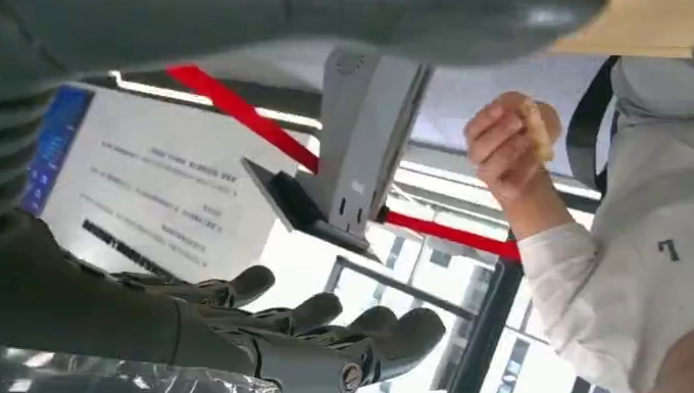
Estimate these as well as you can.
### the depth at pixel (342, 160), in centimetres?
About 121.3 cm.

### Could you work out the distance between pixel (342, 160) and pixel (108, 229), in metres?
About 3.476 m.

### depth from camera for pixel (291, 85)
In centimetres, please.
About 340.2 cm.

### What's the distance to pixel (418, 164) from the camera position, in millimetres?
About 3551 mm.

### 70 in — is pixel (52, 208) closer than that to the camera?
Nope.

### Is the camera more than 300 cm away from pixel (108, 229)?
Yep.

